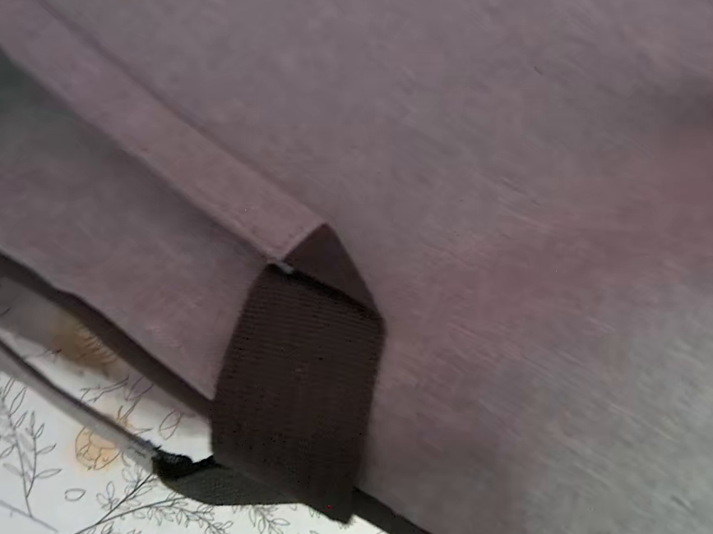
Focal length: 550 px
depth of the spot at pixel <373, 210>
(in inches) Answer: 6.2 inches.
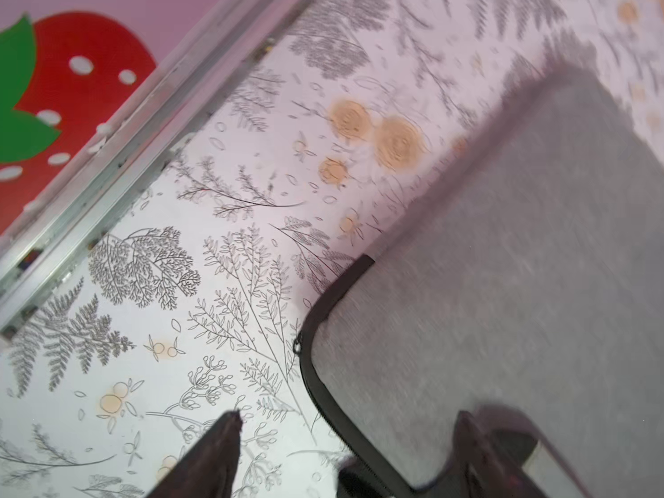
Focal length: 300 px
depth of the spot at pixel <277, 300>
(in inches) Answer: 8.5 inches.
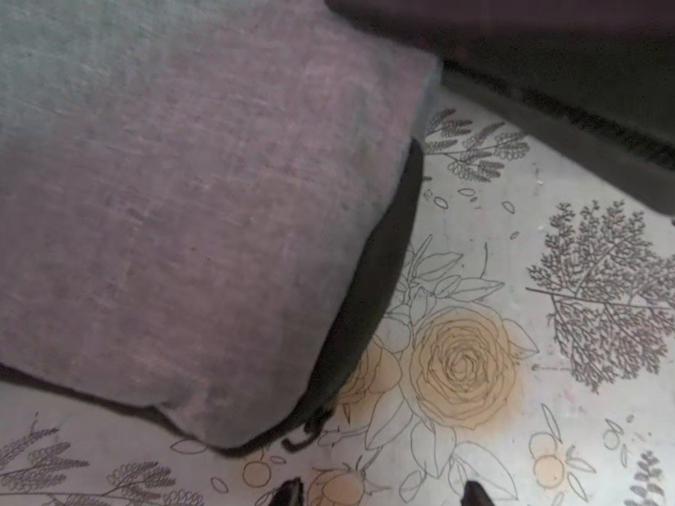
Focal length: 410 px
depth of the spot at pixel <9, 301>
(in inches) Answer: 3.6 inches.
